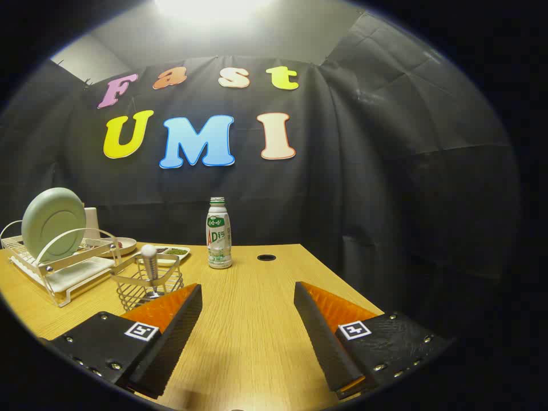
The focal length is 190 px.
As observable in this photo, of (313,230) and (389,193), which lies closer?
(389,193)

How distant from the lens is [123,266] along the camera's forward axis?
17.9 cm

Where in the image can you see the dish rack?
(61, 268)

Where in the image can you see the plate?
(53, 224)

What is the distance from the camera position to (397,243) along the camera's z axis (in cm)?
56.2

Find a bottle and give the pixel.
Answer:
(219,233)

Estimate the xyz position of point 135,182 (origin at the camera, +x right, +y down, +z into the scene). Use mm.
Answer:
(-649, -136, 705)

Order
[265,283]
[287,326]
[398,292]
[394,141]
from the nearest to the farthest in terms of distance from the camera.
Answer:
[287,326] → [265,283] → [398,292] → [394,141]

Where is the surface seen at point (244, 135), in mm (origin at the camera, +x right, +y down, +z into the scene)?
(-134, -395, 844)

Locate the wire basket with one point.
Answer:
(148,280)

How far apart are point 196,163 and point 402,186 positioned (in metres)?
0.857

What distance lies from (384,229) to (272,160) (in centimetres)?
60.3

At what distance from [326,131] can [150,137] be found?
89.9 cm

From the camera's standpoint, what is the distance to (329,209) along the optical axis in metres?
0.869

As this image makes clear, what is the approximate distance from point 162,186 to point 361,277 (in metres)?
1.001

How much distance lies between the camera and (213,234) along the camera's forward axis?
43.0 centimetres

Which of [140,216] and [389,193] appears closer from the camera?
[389,193]

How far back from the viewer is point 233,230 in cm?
81.6

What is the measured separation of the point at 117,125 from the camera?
0.671 metres

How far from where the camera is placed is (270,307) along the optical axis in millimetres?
255

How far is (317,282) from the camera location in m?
0.356

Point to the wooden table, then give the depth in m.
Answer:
(246, 342), 0.165 m
